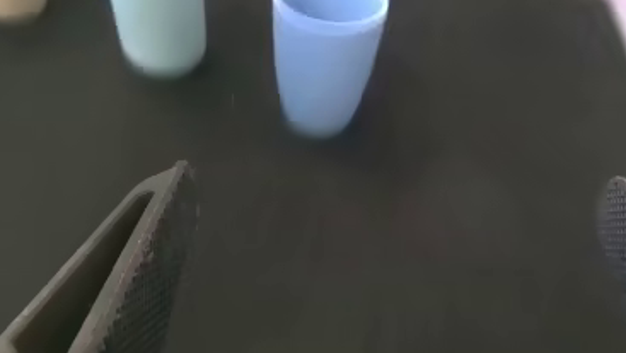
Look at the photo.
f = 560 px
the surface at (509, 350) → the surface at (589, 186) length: 17.0 cm
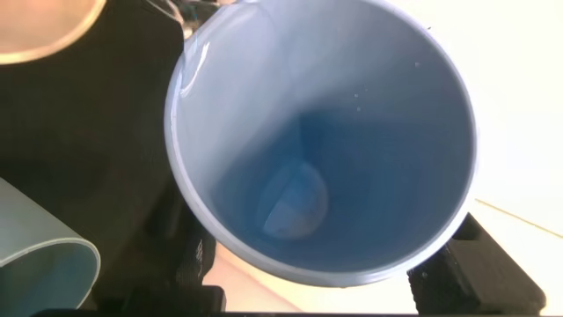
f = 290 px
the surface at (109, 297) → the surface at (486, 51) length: 45.3 cm
